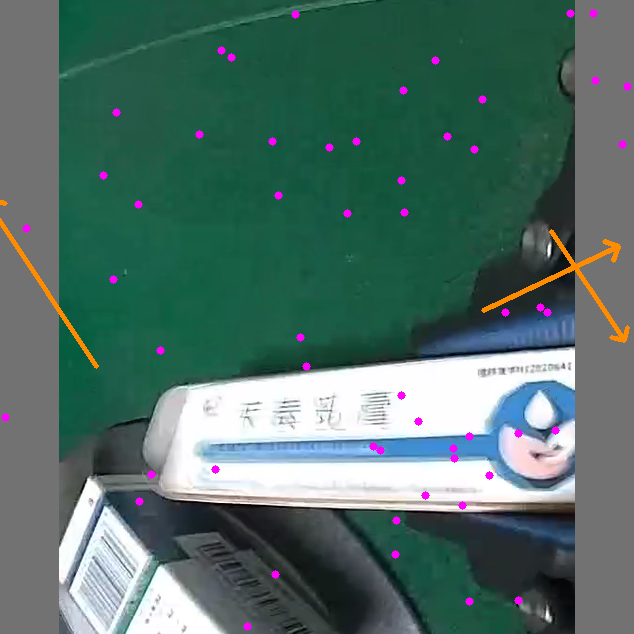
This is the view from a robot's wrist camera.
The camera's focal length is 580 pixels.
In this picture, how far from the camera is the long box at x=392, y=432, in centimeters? About 11.1 centimetres from the camera.
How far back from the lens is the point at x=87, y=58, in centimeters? About 26.9 centimetres.
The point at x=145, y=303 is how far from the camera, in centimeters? It's 20.0 centimetres away.
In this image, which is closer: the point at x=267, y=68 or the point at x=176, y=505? The point at x=176, y=505 is in front.
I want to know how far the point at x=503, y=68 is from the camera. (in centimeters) Looks like 14.1 centimetres.
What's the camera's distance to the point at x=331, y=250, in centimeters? The depth is 16.0 centimetres.
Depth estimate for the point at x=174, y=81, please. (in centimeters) Looks like 21.9 centimetres.
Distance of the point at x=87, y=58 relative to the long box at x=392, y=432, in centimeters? Approximately 26.2 centimetres.
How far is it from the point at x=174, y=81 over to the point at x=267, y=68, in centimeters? Looks like 5.0 centimetres.
